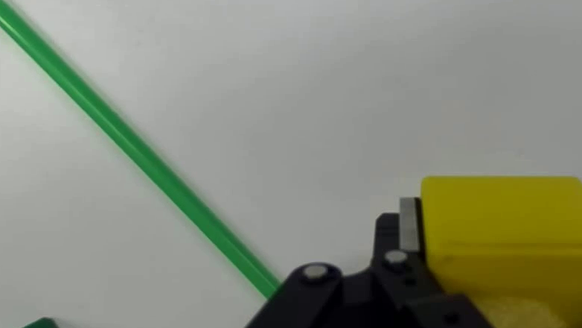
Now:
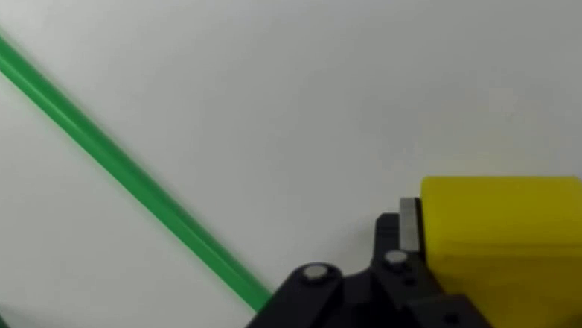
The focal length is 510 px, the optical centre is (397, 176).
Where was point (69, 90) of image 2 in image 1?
[136, 122]
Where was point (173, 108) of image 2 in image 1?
[226, 136]
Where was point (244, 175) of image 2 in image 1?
[287, 195]
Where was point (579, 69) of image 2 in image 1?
out of view
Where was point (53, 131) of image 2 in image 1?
[120, 158]
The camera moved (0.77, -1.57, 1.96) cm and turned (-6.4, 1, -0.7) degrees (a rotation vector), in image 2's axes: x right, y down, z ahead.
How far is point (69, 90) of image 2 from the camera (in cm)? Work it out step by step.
Match in image 1: (136, 122)
Lens distortion: small
Without the rotation = (136, 122) rotated by (6.4, -1, 0.7) degrees = (121, 59)
Disparity in x = 121 − 69 = 52 px
Pixels from centre = 121 − 397 = -276 px
Depth = (focal length × move right − pixels from centre × move ahead) ÷ disparity = (510 × 0.77 − (-276) × 1.96) ÷ 52 = (392.7 − (-540.96)) ÷ 52 = 933.66 ÷ 52 = 18.0 cm
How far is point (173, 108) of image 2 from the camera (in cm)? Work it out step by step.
Match in image 1: (226, 136)
Lens distortion: small
Without the rotation = (226, 136) rotated by (6.4, -1, 0.7) degrees = (214, 75)
Disparity in x = 214 − 173 = 41 px
Pixels from centre = 214 − 397 = -183 px
Depth = (focal length × move right − pixels from centre × move ahead) ÷ disparity = (510 × 0.77 − (-183) × 1.96) ÷ 41 = (392.7 − (-358.68)) ÷ 41 = 751.38 ÷ 41 = 18.3 cm
